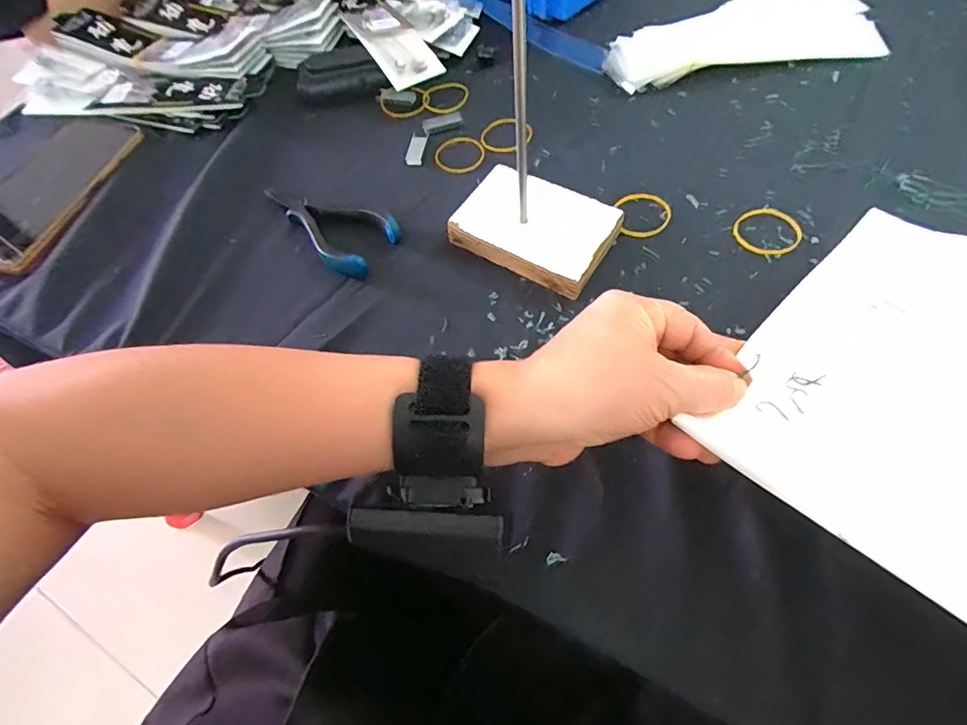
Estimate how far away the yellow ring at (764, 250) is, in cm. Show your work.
Edge pixels: (731, 232), (803, 232)
Physical size across the line of sight ≈ 4.9 cm
Size in pixels = 803 − 731 = 72 px
Focal length ≈ 490 px
Depth = focal length × physical size / size in pixels = 490 × 4.9 / 72 = 33.3 cm
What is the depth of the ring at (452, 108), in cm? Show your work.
Edge pixels: (422, 100), (470, 94)
Physical size across the line of sight ≈ 4.3 cm
Size in pixels = √((470 − 422)² + (100 − 94)²) = 48 px
Depth = focal length × physical size / size in pixels = 490 × 4.3 / 48 = 43.9 cm
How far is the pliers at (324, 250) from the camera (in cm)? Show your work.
Edge pixels: (268, 199), (399, 226)
Physical size across the line of sight ≈ 9.7 cm
Size in pixels = √((399 − 268)² + (226 − 199)²) = 134 px
Depth = focal length × physical size / size in pixels = 490 × 9.7 / 134 = 35.5 cm
